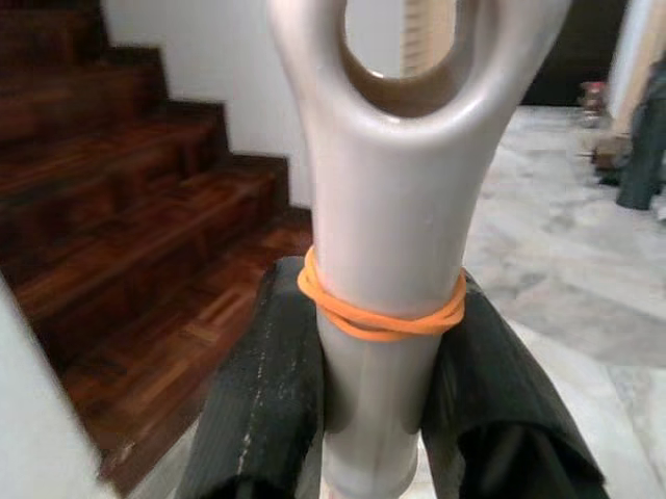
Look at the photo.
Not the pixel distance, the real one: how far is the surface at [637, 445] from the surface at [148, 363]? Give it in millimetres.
1053 mm.
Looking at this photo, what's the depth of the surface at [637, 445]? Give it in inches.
35.5 in.
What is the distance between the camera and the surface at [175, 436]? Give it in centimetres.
84.2 cm.
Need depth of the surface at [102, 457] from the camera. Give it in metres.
0.741 m.
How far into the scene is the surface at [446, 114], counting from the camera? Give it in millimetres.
80 mm.
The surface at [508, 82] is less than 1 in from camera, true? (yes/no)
No.
